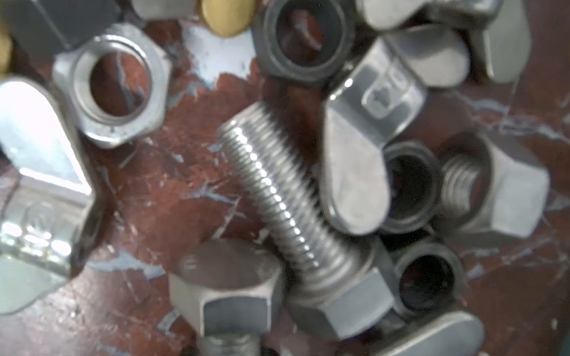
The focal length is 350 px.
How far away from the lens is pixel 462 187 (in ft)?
0.293

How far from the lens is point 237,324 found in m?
0.075

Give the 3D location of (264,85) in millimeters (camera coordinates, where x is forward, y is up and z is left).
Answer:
(88, 22, 6)

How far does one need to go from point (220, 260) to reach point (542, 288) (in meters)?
0.099

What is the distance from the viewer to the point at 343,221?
81mm

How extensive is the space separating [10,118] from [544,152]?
135 millimetres

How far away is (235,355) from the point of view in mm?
79

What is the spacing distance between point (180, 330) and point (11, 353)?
44 millimetres

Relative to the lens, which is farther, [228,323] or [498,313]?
[498,313]

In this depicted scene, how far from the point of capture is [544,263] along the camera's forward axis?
0.120m

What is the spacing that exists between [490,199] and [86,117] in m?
0.087

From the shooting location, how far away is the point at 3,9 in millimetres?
54

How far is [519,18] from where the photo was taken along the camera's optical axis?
3.75 inches

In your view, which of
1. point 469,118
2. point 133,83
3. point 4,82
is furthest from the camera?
point 469,118

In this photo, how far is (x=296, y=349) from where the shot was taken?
10.4 cm

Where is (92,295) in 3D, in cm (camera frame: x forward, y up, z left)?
(8.6, -2.8, 5.0)

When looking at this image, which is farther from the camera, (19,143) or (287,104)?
(287,104)

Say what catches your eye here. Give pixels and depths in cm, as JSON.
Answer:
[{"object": "silver bolt", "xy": [226, 318], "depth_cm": 7.3}]
